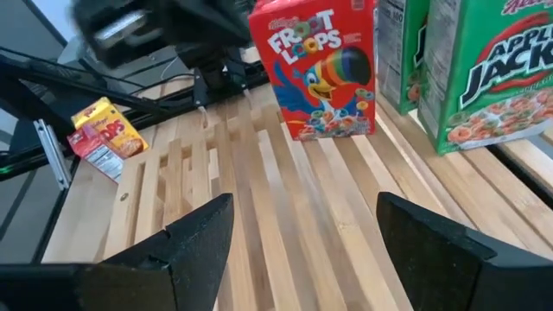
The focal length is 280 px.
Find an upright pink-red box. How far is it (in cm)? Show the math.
Location: (315, 71)
Endpoints: (266, 70), (374, 70)
Span in the image = 374 - 266 = 108 px
Actual span ≈ 7.6 cm
Distance = focal length * actual span / span in the image = 280 * 7.6 / 108 = 19.7 cm
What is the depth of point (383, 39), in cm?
22.3
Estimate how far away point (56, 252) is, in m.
0.482
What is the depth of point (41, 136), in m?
0.586
